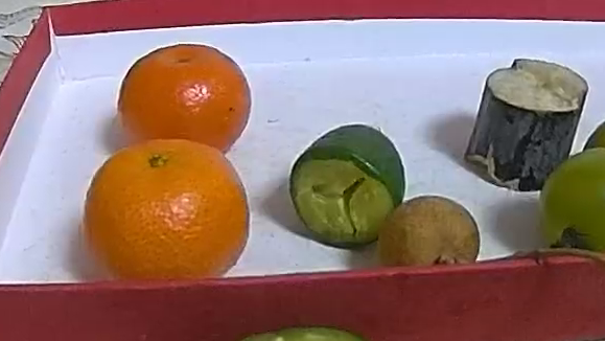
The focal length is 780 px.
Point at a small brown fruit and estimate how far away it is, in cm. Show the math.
Location: (429, 230)
Endpoints: (380, 232), (477, 228)
Apparent size = sqrt((477 - 380)^2 + (232 - 228)^2) = 97 px
Real size: about 2.5 cm
Distance from the camera = focal length * real size / apparent size = 780 * 2.5 / 97 = 20.1 cm
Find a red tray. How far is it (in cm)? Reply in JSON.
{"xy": [52, 324], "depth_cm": 16.6}
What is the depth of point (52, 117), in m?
0.292
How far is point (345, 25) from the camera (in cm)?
32.9
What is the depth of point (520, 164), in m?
0.249
